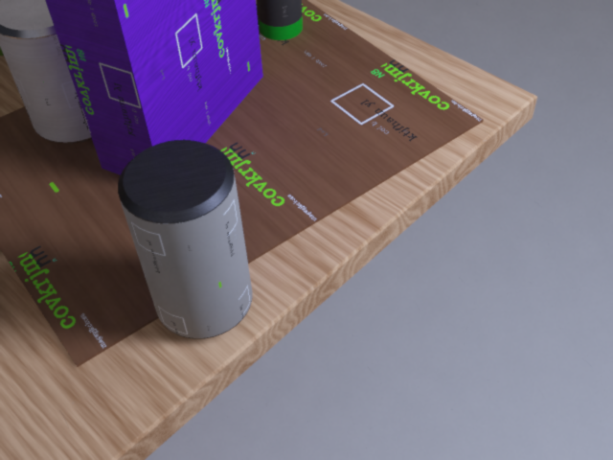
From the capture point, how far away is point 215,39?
57.6cm

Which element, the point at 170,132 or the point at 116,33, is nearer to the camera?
the point at 116,33

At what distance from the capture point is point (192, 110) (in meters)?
0.578

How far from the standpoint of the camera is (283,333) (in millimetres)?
518

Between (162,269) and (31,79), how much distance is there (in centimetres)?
23.2

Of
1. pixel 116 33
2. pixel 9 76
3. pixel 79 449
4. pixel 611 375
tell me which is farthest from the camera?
pixel 611 375

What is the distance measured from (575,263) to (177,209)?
1.108m

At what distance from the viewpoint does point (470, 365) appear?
1.220 m

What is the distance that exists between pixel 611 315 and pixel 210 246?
1040mm

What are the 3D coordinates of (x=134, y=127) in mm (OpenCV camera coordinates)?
(-125, -74, 538)

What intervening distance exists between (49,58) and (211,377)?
270mm

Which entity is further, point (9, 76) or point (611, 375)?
point (611, 375)

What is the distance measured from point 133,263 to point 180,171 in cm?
13.9

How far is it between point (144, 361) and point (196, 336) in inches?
1.49

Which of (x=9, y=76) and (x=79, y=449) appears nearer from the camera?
(x=79, y=449)

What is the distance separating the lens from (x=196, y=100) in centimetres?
57.9

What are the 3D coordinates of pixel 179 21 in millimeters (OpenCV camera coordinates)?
(-90, -147, 523)

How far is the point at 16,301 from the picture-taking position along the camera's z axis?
0.517 metres

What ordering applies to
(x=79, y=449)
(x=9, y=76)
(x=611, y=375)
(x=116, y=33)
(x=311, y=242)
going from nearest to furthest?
(x=79, y=449)
(x=116, y=33)
(x=311, y=242)
(x=9, y=76)
(x=611, y=375)

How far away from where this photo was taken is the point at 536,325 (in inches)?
49.86

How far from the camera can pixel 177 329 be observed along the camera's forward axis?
0.480 m

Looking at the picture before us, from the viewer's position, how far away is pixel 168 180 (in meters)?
0.413

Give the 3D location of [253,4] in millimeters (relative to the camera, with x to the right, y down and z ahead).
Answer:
(-44, -186, 611)
